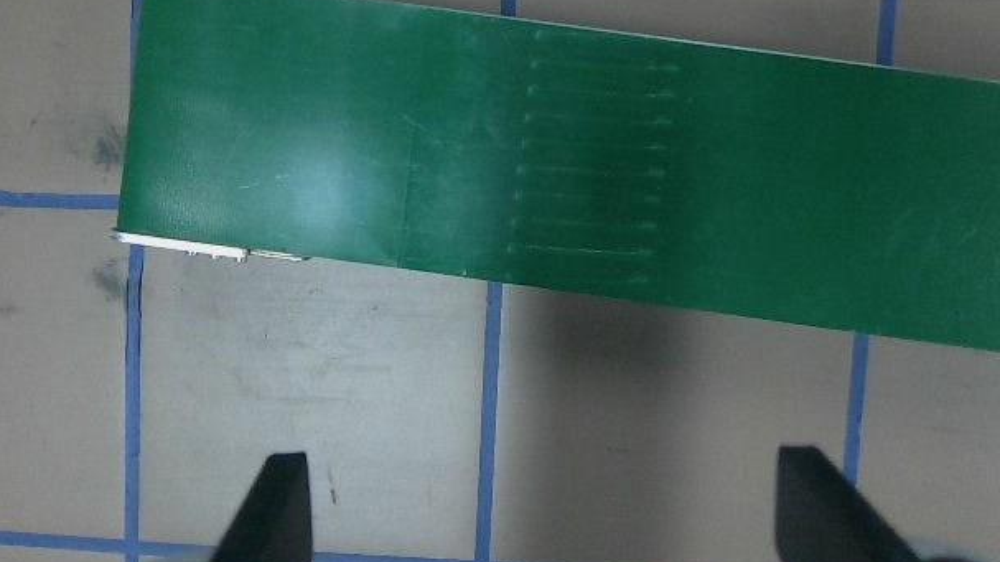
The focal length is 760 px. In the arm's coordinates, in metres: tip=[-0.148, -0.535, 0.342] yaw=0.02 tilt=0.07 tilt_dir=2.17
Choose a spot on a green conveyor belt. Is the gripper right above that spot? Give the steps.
Green conveyor belt: pixel (804, 190)
Spot straight below the gripper: (517, 269)
Gap right in the picture ~ 0.162 m
Gap up in the picture ~ 0.044 m
Picture right, in the arm's axes = (cos(yaw), sin(yaw)) = (cos(0.02), sin(0.02)) = (1.000, 0.020)
Picture up, in the arm's axes = (-sin(yaw), cos(yaw)) = (-0.020, 1.000)
Move = gap right * picture right + gap up * picture up = 0.162 * (1.000, 0.020) + 0.044 * (-0.020, 1.000) = (0.161, 0.047) m
Target = tip + move = (-0.148, -0.535) + (0.161, 0.047) = (0.013, -0.488) m
Distance to move = sqrt(0.161**2 + 0.047**2) = 0.168 m
Lined up (within 0.02 m)? 0.168 >= 0.02, so no
